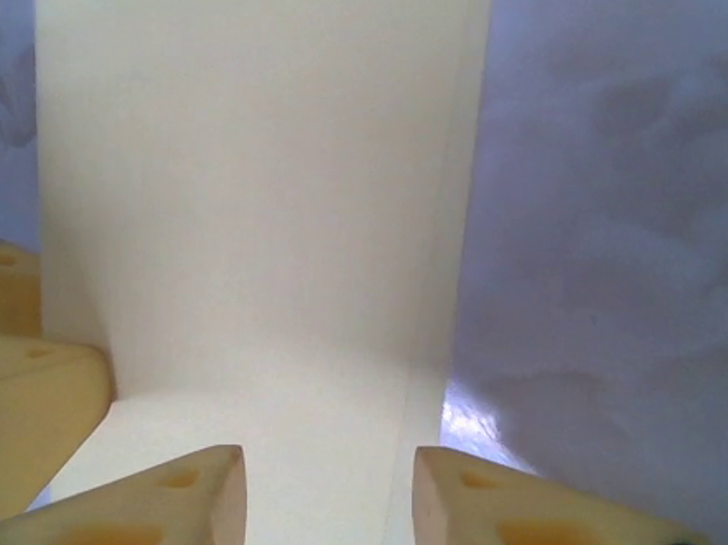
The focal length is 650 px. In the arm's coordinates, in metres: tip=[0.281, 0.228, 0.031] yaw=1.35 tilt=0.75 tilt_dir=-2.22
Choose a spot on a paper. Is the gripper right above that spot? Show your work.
Paper: at (257, 144)
Going straight down, the gripper lands at: (414, 425)
Offset right in the image ≈ -0.034 m
Offset up in the image ≈ 0.047 m
Image right, in the arm's axes = (cos(yaw), sin(yaw)) = (cos(1.35), sin(1.35)) = (0.219, 0.976)
Image up, in the arm's axes = (-sin(yaw), cos(yaw)) = (-0.976, 0.219)
Move = offset right × image right + offset up × image up = -0.034 × (0.219, 0.976) + 0.047 × (-0.976, 0.219) = (-0.053, -0.023) m
Target = tip + move = (0.281, 0.228) + (-0.053, -0.023) = (0.228, 0.205) m
Distance to move = √((-0.053)² + (-0.023)²) = 0.058 m
Lined up (within 0.02 m)? 0.058 ≥ 0.02, so no
